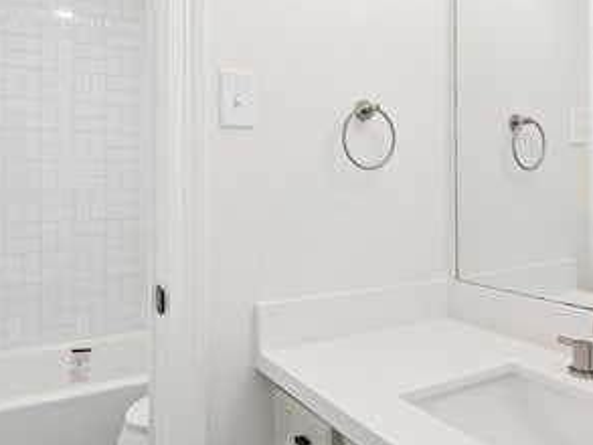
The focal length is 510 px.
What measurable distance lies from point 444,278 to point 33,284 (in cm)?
227

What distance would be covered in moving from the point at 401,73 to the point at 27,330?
243 cm

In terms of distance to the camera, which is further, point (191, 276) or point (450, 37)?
point (450, 37)

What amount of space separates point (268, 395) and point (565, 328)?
2.13 ft

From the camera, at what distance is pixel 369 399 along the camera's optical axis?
0.85 m

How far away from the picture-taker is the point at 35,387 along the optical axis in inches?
107

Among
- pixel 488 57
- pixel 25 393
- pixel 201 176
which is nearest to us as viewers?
pixel 201 176

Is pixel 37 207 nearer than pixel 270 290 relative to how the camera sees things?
No

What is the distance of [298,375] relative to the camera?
3.18 feet

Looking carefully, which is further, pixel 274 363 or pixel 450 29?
pixel 450 29

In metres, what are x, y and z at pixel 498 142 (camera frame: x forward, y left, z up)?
(1.30, -0.53, 0.21)

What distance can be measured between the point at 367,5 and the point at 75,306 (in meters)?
2.37

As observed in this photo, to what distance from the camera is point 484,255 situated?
1.31 metres

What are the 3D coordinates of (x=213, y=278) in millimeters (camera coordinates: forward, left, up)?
(1066, 167, -111)

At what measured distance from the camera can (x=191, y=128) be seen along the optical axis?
1.01 meters

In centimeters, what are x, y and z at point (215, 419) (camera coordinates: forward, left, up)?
(108, 16, -40)

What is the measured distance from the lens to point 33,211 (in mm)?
2748

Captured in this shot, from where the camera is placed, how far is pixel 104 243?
2.96m

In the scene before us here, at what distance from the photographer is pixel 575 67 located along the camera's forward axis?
44.3 inches

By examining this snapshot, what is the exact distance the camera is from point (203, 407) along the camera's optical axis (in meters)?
1.06

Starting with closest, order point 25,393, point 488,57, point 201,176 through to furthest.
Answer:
point 201,176
point 488,57
point 25,393

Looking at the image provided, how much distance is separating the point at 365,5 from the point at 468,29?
1.00 ft

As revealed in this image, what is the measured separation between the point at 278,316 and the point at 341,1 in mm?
738
